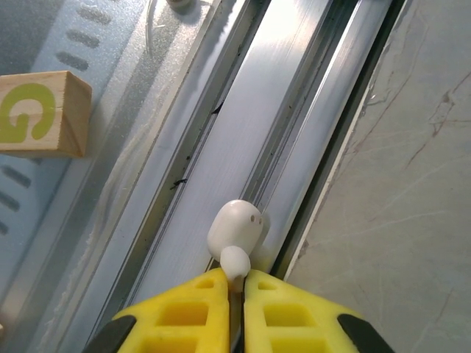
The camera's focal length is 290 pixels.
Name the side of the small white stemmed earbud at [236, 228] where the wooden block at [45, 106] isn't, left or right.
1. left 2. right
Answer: 2.
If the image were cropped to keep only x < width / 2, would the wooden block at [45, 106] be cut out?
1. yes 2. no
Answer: 2.
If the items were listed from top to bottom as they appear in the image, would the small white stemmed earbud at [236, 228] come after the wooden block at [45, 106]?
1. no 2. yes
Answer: 2.
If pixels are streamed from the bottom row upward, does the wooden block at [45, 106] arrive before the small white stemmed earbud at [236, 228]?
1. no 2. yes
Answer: 1.
